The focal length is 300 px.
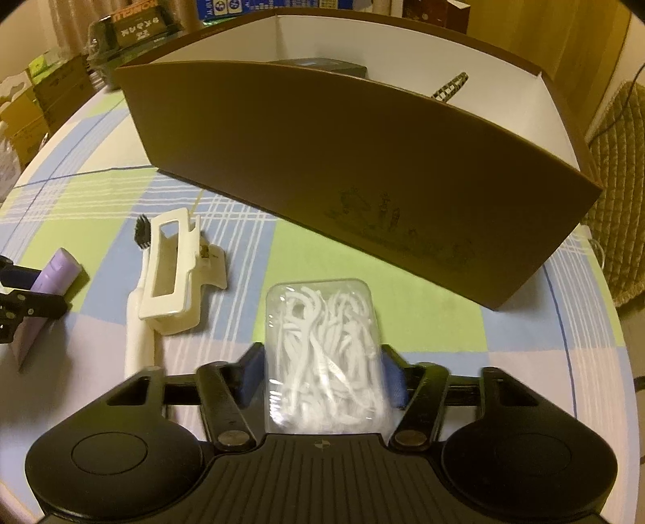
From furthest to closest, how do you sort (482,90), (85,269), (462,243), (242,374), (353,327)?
(482,90) → (85,269) → (462,243) → (353,327) → (242,374)

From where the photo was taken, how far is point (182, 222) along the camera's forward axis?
19.1cm

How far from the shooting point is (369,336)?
0.12 meters

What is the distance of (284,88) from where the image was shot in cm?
13.2

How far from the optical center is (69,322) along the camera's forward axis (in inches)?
6.98

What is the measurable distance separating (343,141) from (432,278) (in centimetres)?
10.6

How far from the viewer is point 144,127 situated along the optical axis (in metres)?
0.21

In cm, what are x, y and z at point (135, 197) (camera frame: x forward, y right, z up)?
(25.0, -18.2, 8.2)

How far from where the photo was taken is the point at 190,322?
0.560 ft

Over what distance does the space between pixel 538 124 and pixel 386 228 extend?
0.678ft

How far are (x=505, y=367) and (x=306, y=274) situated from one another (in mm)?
147

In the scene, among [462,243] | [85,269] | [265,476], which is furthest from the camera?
[85,269]

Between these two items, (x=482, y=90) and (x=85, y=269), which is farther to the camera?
(x=482, y=90)

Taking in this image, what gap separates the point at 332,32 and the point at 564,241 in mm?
359

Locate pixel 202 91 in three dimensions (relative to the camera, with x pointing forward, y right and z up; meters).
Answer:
(0.155, -0.075, 0.120)

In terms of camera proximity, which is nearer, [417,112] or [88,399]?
[417,112]

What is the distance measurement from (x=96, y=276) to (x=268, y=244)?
0.15m

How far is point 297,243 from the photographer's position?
21.6 cm

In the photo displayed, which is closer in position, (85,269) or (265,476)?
(265,476)

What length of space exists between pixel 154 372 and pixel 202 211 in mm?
184

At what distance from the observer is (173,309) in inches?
6.12

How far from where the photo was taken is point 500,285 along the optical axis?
163mm

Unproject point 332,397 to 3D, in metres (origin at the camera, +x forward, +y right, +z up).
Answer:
(0.110, 0.005, -0.045)
